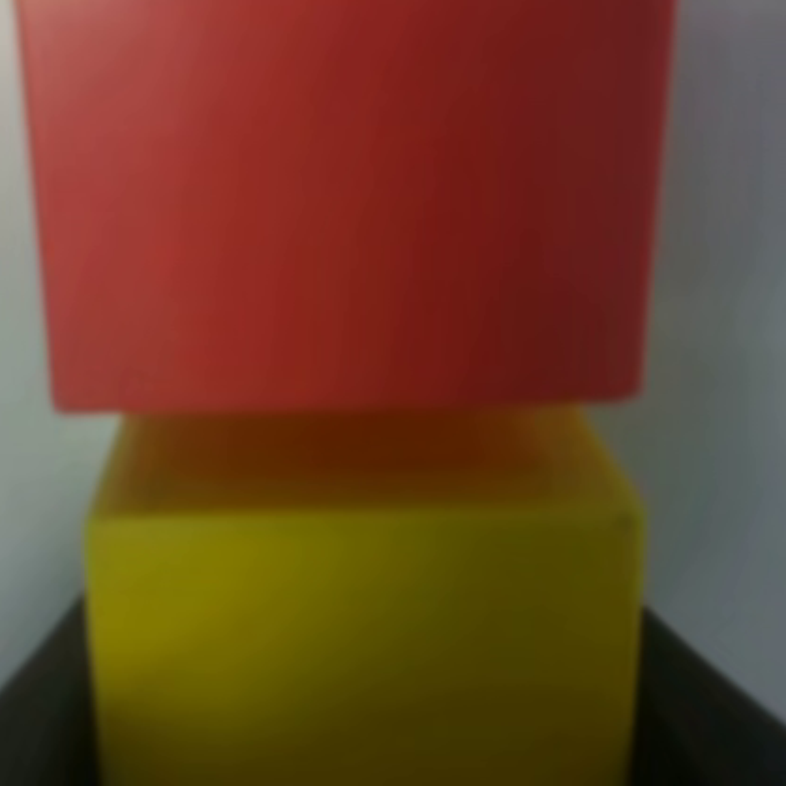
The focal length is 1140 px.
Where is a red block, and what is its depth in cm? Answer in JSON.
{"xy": [346, 120], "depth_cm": 8.2}
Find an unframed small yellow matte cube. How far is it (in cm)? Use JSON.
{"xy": [383, 599], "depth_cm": 9.5}
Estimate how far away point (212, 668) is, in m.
0.097
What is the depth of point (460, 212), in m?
0.084
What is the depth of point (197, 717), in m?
0.098
